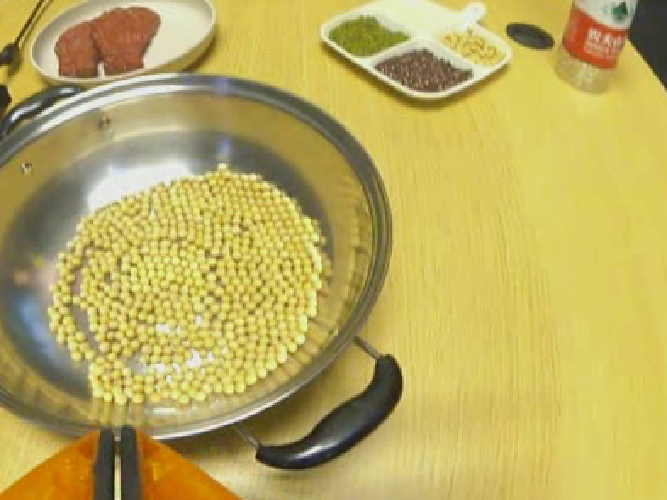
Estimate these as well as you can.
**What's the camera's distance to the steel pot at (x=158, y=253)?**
338 mm.

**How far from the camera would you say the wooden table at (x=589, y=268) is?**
364 mm.

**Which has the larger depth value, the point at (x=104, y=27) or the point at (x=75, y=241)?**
The point at (x=104, y=27).

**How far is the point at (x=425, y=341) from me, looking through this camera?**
330 mm.

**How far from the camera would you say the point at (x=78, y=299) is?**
314 mm.

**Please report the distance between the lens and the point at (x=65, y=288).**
314 mm.

